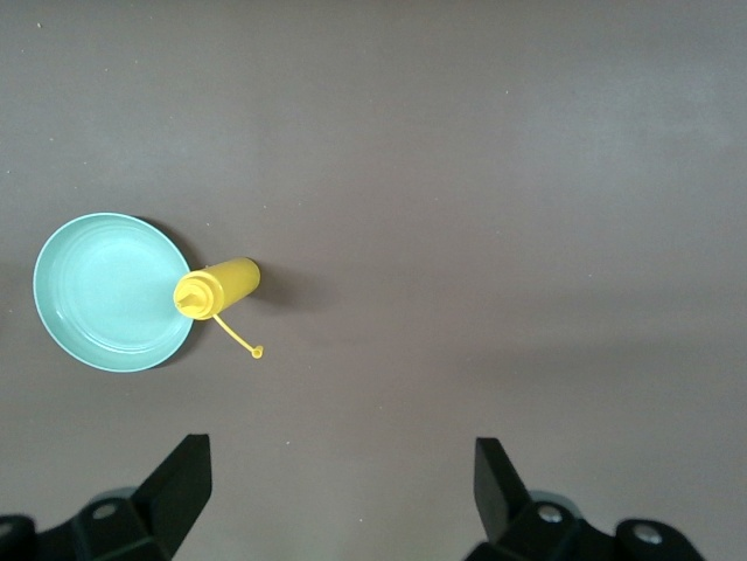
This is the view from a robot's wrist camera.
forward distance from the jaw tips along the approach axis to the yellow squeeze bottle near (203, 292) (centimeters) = 26
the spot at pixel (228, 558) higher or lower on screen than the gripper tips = lower
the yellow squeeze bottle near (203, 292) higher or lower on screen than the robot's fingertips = higher
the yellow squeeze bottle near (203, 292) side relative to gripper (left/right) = left
